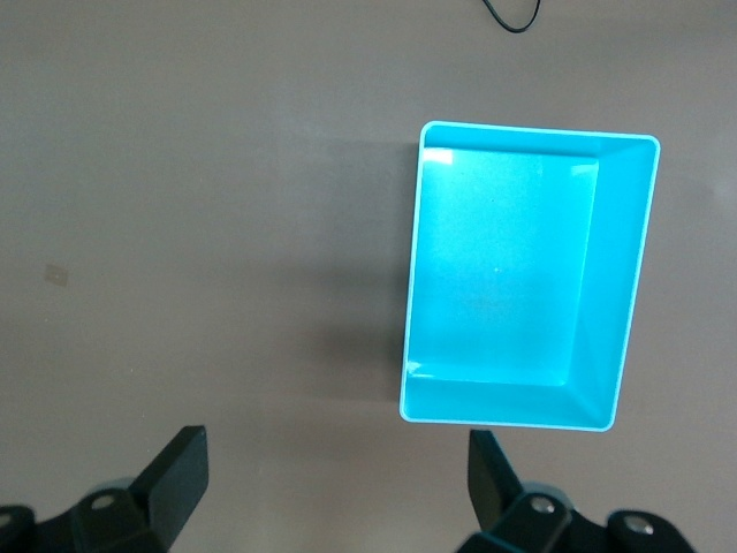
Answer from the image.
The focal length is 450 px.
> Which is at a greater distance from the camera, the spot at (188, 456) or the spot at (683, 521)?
the spot at (683, 521)
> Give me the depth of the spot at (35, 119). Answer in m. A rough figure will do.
0.53 metres
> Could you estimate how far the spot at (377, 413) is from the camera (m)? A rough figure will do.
0.60 metres
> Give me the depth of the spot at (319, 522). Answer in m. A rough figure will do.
0.63 metres
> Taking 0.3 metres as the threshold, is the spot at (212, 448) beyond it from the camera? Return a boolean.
true
